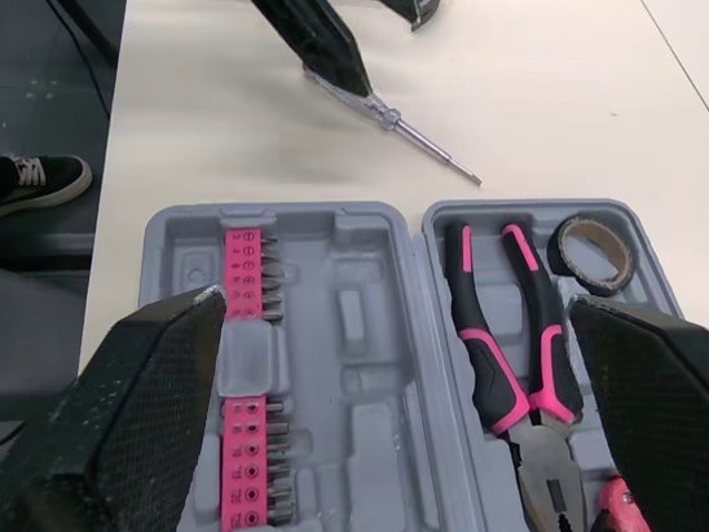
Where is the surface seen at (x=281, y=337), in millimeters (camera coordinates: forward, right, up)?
(214, -31, -30)

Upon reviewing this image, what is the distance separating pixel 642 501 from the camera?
7.7 centimetres

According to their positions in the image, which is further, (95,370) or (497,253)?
(497,253)

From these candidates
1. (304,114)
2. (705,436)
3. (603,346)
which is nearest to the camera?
(705,436)

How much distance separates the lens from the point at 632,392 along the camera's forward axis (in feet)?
0.259

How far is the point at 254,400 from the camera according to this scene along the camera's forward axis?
0.197 m

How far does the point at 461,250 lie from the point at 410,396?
74 mm

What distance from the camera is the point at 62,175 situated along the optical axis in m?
1.086

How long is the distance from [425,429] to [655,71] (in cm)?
31.5

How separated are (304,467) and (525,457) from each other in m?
0.087

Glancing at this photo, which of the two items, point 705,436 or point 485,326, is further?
point 485,326

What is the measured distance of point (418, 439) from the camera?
0.644 feet

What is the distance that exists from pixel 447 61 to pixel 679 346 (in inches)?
11.71

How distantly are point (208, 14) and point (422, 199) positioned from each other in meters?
0.195

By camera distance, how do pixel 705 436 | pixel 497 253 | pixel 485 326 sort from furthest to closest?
1. pixel 497 253
2. pixel 485 326
3. pixel 705 436

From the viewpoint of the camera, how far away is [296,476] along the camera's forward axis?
0.189 m

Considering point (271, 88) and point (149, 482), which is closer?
point (149, 482)

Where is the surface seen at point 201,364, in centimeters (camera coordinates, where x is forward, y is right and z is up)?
(8.6, -2.6, -1.7)

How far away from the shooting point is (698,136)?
327 millimetres

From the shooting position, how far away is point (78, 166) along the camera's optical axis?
110.6cm

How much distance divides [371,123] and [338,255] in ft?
0.316

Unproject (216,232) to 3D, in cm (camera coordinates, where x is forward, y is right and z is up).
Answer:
(24.1, -6.5, 1.6)

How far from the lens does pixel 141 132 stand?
0.915 ft
